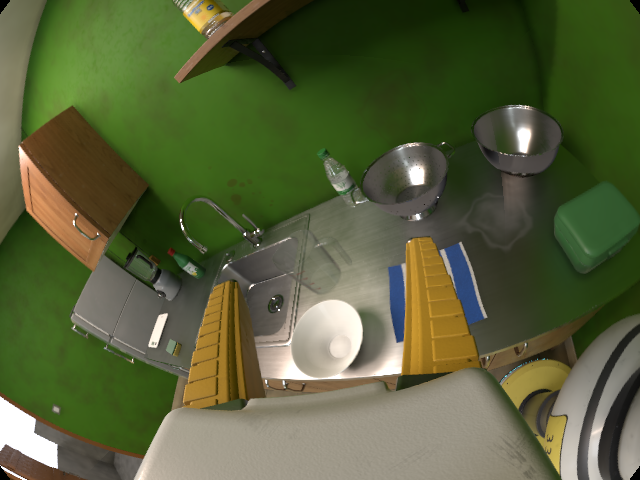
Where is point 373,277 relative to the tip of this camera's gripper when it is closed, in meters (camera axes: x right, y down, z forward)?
(0.128, 0.065, 0.394)

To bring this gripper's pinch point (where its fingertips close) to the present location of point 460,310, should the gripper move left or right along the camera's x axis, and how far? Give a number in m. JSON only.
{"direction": "right", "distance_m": 0.047}

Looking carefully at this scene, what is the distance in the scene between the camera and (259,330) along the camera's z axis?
0.91 metres

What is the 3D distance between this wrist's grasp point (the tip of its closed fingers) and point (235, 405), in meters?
0.12

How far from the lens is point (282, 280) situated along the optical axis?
3.353 ft

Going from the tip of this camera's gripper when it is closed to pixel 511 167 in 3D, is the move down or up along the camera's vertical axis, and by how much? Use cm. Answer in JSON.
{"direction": "up", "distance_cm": 19.4}

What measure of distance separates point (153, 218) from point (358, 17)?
1.24m

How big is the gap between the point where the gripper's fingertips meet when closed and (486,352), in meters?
0.37

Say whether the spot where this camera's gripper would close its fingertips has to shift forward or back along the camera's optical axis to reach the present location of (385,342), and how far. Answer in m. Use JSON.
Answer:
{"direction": "forward", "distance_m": 0.275}

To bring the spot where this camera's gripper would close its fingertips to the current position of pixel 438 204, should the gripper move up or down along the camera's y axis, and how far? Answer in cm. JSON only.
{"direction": "up", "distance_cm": 12.2}

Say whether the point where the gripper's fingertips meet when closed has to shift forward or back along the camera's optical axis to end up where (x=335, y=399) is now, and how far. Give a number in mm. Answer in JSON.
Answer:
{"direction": "back", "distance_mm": 119}

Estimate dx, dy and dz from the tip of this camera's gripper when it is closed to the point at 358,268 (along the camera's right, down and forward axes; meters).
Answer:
(0.097, 0.047, 0.438)

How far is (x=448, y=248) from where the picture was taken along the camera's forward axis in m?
0.48

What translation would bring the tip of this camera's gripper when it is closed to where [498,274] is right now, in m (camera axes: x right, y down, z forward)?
(0.356, 0.043, 0.210)

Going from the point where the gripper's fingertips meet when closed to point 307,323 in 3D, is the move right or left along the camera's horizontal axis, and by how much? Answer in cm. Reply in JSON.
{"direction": "left", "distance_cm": 3.1}

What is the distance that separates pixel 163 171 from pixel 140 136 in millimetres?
186

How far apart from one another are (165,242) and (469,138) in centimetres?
154.5

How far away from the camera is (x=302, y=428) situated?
0.04 m

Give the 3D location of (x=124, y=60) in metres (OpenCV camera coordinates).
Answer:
(-0.673, -0.618, 0.437)

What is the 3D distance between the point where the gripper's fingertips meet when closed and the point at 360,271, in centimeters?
44.3
